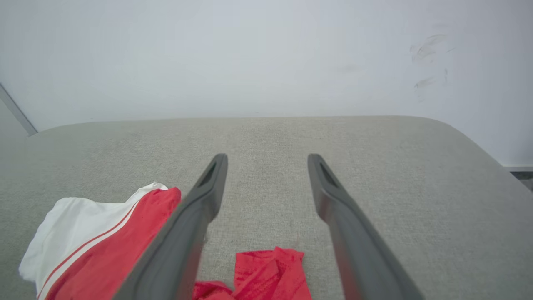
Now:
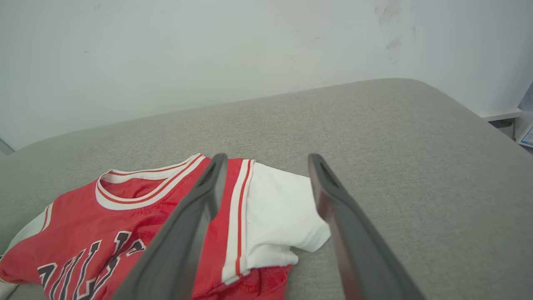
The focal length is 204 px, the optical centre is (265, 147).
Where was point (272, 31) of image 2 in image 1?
[306, 55]
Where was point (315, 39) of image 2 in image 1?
[347, 67]
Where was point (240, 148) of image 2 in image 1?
[267, 168]
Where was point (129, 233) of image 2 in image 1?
hidden
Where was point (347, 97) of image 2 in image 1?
[375, 131]
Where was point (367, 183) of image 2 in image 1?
[395, 226]
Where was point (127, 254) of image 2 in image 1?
hidden
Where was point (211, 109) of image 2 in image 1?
[237, 122]
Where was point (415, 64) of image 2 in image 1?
[442, 105]
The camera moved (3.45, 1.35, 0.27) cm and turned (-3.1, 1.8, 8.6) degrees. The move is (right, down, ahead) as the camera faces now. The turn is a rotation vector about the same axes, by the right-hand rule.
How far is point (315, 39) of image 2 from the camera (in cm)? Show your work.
Same point in image 1: (347, 67)
Lens distortion: small
Without the rotation = (347, 67) rotated by (3.1, -1.8, -8.6) degrees = (328, 44)
Parallax in x = 328 - 315 = 13 px
Pixels from centre = 328 - 265 = 63 px
Depth = (focal length × move right - pixels from centre × move ahead) / parallax = (204 × 3.45 - 63 × 0.27) / 13 = (703.8 - 17.01) / 13 = 686.79 / 13 = 52.8 cm
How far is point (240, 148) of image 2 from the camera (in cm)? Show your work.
Same point in image 1: (267, 168)
Lens distortion: small
Without the rotation = (267, 168) rotated by (3.1, -1.8, -8.6) degrees = (263, 157)
Parallax in x = 263 - 240 = 23 px
Pixels from centre = 263 - 265 = -2 px
Depth = (focal length × move right - pixels from centre × move ahead) / parallax = (204 × 3.45 - (-2) × 0.27) / 23 = (703.8 - (-0.54)) / 23 = 704.34 / 23 = 30.6 cm
